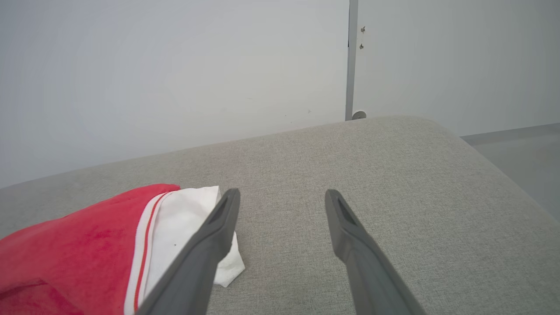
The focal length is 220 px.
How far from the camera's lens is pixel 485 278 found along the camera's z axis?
0.600 feet

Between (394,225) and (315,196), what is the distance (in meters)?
0.093

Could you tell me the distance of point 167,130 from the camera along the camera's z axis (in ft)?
1.878

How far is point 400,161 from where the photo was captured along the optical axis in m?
0.310

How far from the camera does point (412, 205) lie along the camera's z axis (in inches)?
9.80

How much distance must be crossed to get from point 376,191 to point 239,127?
0.408 meters

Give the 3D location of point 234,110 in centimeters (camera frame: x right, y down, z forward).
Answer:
(-11.3, -12.1, 55.7)

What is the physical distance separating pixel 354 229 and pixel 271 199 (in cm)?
20.4

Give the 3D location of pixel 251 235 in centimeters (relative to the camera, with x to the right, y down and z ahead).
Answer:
(-3.1, 8.9, 24.8)

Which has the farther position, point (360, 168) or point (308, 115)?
point (308, 115)

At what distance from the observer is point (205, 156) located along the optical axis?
39.0 centimetres

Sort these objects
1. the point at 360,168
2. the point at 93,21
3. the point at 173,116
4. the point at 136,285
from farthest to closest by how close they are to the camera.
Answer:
the point at 173,116
the point at 93,21
the point at 360,168
the point at 136,285

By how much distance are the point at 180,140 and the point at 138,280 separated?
451 millimetres

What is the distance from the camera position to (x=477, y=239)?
8.26 inches

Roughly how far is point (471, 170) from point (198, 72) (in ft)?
1.757

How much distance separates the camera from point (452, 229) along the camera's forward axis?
0.222 meters

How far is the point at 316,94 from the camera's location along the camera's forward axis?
21.67 inches

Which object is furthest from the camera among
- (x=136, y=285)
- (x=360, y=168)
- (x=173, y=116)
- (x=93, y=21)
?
(x=173, y=116)

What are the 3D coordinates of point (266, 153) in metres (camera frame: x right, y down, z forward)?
(-0.021, -0.006, 0.368)

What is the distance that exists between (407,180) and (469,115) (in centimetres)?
57.1

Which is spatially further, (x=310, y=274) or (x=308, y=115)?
(x=308, y=115)

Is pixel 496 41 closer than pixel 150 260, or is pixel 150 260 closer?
pixel 150 260

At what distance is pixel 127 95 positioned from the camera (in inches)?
20.07
